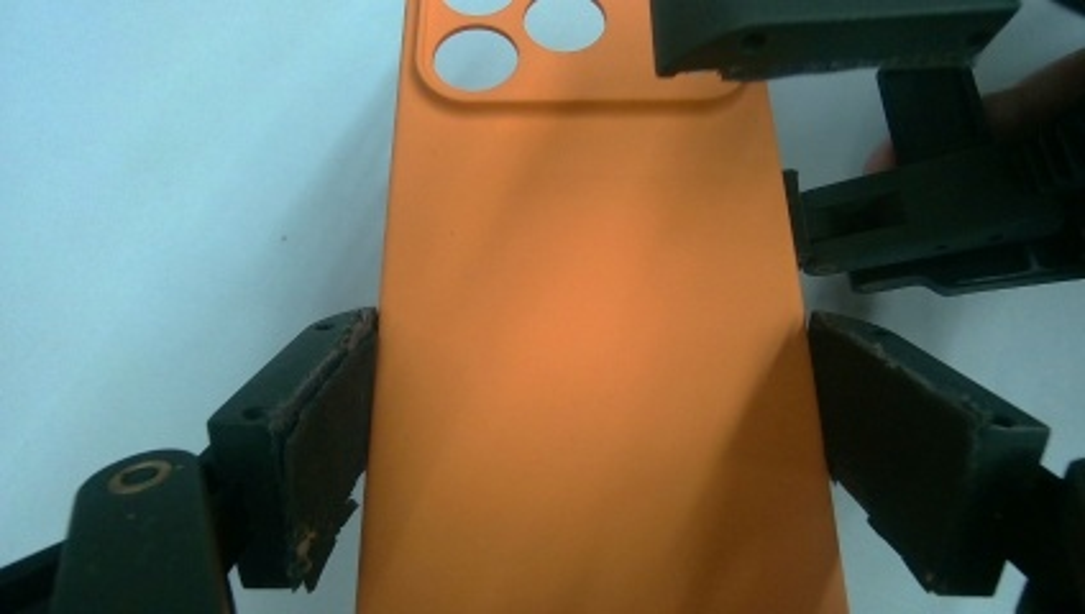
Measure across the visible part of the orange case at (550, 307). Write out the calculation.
Physical size ≈ 6.4 cm
Edge pixels: (382, 307), (799, 307)
Size in the image = 799 - 382 = 417 px
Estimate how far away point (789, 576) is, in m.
0.076
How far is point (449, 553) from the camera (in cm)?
7.4
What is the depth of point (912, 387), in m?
0.066
